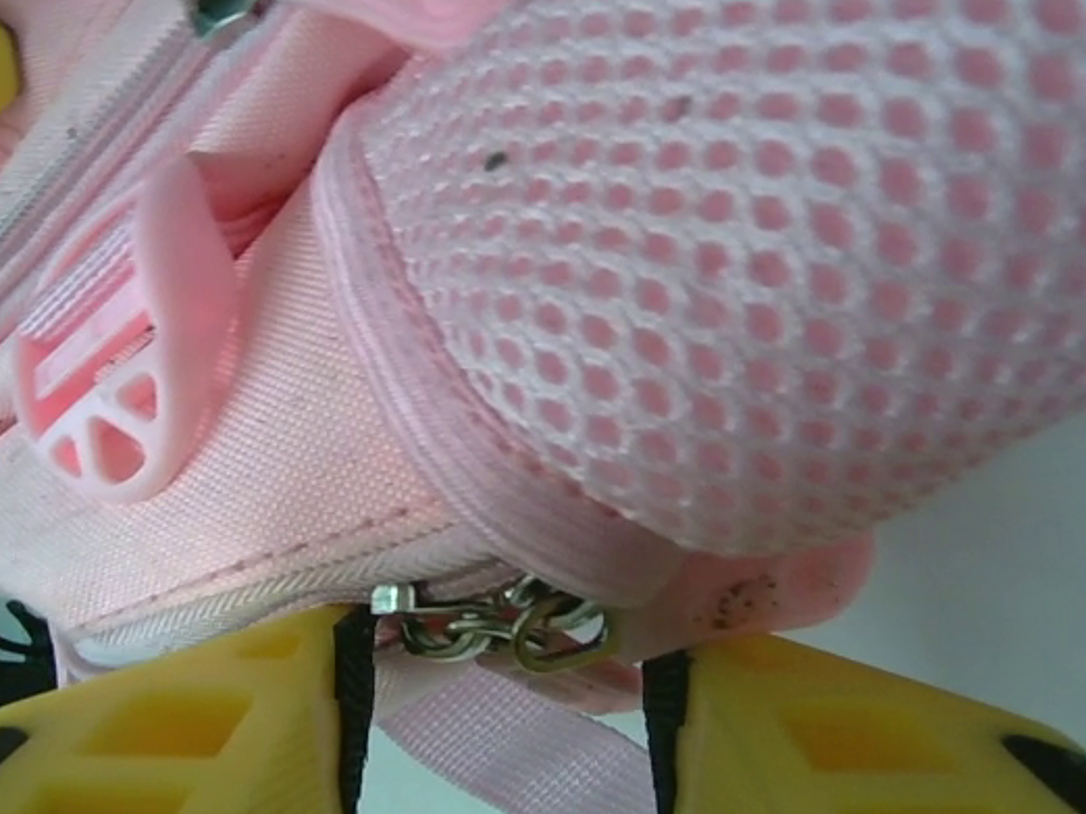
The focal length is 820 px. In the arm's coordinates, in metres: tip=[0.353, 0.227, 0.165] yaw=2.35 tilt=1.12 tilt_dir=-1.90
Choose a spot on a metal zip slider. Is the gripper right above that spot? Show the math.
Metal zip slider: pixel (535, 623)
Going straight down, the gripper lands at: (509, 644)
Gap right in the image ≈ 0.009 m
Gap up in the image ≈ 0.001 m
Image right, in the arm's axes = (cos(yaw), sin(yaw)) = (cos(2.35), sin(2.35)) = (-0.703, 0.711)
Image up, in the arm's axes = (-sin(yaw), cos(yaw)) = (-0.711, -0.703)
Move = gap right × image right + gap up × image up = 0.009 × (-0.703, 0.711) + 0.001 × (-0.711, -0.703) = (-0.007, 0.006) m
Target = tip + move = (0.353, 0.227) + (-0.007, 0.006) = (0.346, 0.233) m
Length of the move = √((-0.007)² + 0.006²) = 0.009 m
Lined up (within 0.02 m)? 0.009 < 0.02, so yes
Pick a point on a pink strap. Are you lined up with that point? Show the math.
Pink strap: pixel (535, 758)
Going straight down, the gripper lands at: (509, 644)
Gap right in the image ≈ -0.013 m (measured parallel to the ground, though from here the point appears right of the landing spot)
Gap up in the image ≈ -0.011 m
Image right, in the arm's axes = (cos(yaw), sin(yaw)) = (cos(2.35), sin(2.35)) = (-0.703, 0.711)
Image up, in the arm's axes = (-sin(yaw), cos(yaw)) = (-0.711, -0.703)
Move = gap right × image right + gap up × image up = -0.013 × (-0.703, 0.711) + (-0.011) × (-0.711, -0.703) = (0.017, -0.002) m
Target = tip + move = (0.353, 0.227) + (0.017, -0.002) = (0.370, 0.225) m
Length of the move = √(0.017² + (-0.002)²) = 0.017 m
Lined up (within 0.02 m)? 0.017 < 0.02, so yes
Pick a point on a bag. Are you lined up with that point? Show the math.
Bag: pixel (573, 232)
Going straight down, the gripper lands at: (509, 644)
Gap right in the image ≈ 0.032 m
Gap up in the image ≈ 0.028 m
Image right, in the arm's axes = (cos(yaw), sin(yaw)) = (cos(2.35), sin(2.35)) = (-0.703, 0.711)
Image up, in the arm's axes = (-sin(yaw), cos(yaw)) = (-0.711, -0.703)
Move = gap right × image right + gap up × image up = 0.032 × (-0.703, 0.711) + 0.028 × (-0.711, -0.703) = (-0.042, 0.003) m
Target = tip + move = (0.353, 0.227) + (-0.042, 0.003) = (0.311, 0.230) m
Length of the move = √((-0.042)² + 0.003²) = 0.042 m
Lined up (within 0.02 m)? 0.042 ≥ 0.02, so no
